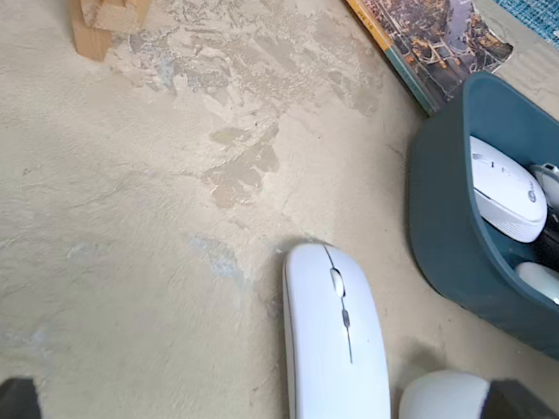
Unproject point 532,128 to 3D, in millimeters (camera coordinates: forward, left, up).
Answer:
(391, -210, 66)

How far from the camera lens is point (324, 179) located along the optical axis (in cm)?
30.7

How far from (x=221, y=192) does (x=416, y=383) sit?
5.79 inches

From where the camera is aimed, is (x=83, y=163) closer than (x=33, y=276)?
No

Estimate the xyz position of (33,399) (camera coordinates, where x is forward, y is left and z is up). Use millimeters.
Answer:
(95, 48, -33)

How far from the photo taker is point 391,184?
341 millimetres

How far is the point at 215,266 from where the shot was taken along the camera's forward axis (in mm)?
246

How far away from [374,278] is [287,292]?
0.247 feet

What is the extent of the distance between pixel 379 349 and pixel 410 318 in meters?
0.058

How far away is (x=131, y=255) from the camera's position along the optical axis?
224mm

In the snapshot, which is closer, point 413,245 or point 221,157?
point 221,157

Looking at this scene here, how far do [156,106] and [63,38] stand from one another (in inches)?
2.34

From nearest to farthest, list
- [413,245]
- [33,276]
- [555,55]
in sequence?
[33,276]
[413,245]
[555,55]

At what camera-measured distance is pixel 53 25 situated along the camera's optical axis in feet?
0.787

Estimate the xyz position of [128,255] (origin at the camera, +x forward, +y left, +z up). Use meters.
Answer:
(0.223, 0.072, -0.019)

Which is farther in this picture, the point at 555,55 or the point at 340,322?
the point at 555,55

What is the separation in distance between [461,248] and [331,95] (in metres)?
0.134

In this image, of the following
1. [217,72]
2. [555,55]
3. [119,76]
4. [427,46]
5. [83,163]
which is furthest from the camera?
[555,55]

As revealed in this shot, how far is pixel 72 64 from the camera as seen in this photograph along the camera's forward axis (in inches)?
9.39

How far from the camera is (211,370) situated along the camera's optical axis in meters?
0.228

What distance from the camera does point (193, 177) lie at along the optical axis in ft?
0.839

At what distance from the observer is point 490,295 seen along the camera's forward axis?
0.289 m
